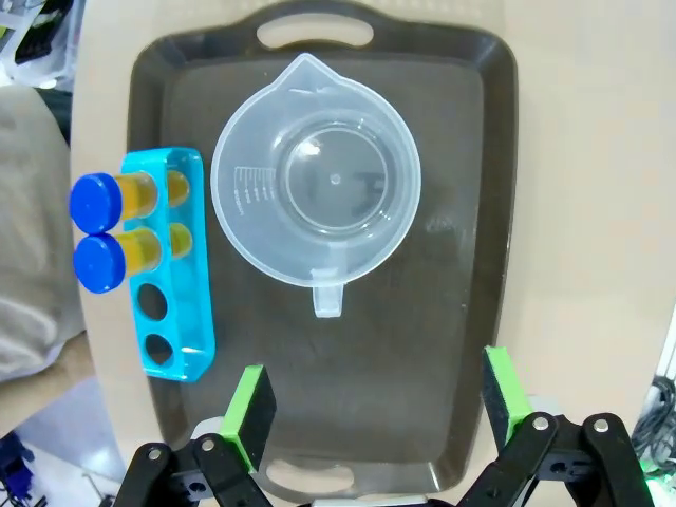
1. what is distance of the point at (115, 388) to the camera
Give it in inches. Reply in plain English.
Its depth is about 13.5 in.
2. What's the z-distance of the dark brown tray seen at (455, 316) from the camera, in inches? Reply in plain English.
Close to 11.5 in.
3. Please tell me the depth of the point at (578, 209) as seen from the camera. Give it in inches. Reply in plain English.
It's about 10.6 in away.
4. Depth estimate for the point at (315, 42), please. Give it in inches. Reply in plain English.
It's about 9.9 in away.
